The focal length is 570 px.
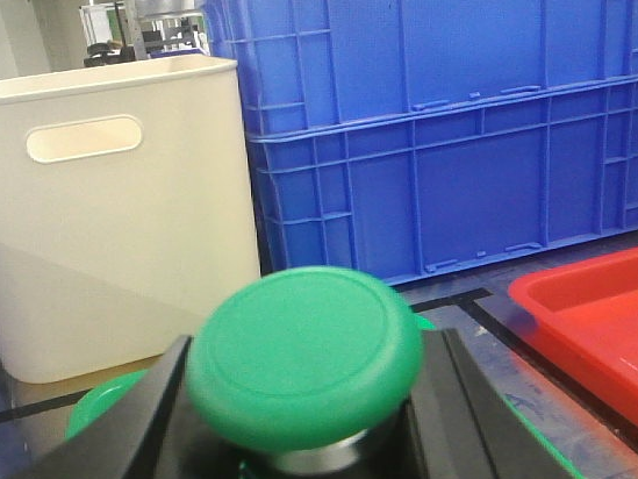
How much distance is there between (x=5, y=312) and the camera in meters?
0.445

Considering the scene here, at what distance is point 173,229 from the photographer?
0.456 m

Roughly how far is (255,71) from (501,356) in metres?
0.299

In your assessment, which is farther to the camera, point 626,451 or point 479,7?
point 479,7

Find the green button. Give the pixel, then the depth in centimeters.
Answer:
[305, 357], 8.6 centimeters

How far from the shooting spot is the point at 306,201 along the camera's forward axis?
0.514 m

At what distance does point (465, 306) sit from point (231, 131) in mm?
257

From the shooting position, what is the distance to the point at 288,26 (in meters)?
0.463

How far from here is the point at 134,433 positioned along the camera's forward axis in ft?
0.262

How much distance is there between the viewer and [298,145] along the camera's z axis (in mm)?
493

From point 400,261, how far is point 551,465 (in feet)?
1.593

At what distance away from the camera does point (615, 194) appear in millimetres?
600

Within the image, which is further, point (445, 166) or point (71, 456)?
point (445, 166)

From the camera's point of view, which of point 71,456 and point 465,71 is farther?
point 465,71

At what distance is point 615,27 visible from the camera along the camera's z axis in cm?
54.2

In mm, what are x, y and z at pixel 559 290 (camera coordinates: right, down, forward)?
(200, 42, 482)

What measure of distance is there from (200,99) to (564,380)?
330 millimetres

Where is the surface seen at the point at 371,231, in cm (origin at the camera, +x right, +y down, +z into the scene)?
(4.9, -0.7, 54.0)
